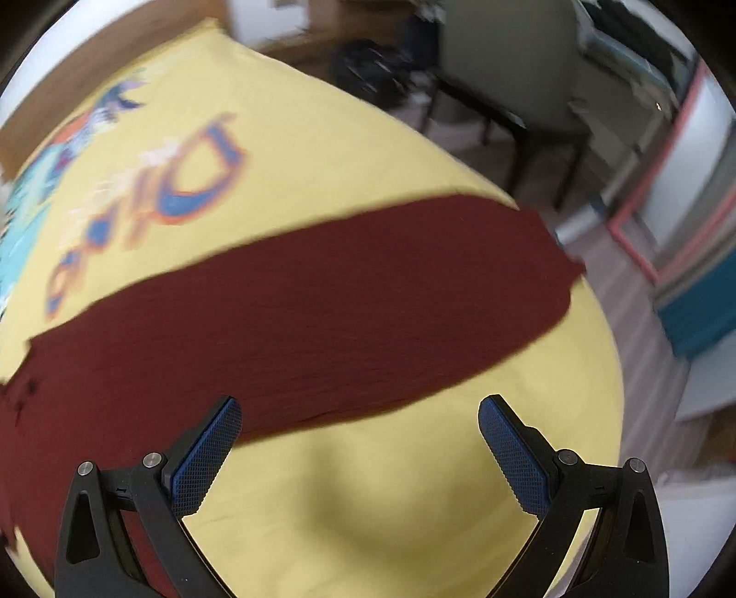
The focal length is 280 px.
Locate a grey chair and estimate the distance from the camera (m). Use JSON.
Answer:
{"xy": [506, 92], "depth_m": 0.501}

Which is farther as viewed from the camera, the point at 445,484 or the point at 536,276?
the point at 536,276

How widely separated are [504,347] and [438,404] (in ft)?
0.203

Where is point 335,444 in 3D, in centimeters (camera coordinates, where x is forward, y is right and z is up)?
(16.1, -1.7, -7.9)

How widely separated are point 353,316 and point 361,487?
110 millimetres

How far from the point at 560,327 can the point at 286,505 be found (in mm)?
239

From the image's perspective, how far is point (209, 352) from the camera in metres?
0.173

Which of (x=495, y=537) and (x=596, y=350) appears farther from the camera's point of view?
(x=596, y=350)

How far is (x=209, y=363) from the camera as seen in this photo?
6.69 inches

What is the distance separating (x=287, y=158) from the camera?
259 mm

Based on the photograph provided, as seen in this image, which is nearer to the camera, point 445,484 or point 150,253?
point 445,484

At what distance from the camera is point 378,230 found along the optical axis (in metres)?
0.212

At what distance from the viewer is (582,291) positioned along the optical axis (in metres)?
0.208

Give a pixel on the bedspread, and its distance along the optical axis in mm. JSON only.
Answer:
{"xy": [368, 483], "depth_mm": 151}

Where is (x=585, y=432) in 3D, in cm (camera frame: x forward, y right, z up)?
(15.6, 17.2, -9.1)

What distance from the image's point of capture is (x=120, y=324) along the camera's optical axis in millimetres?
175

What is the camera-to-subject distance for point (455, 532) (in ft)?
0.444

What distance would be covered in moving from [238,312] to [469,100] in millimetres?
762

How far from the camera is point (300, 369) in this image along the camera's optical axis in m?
0.172
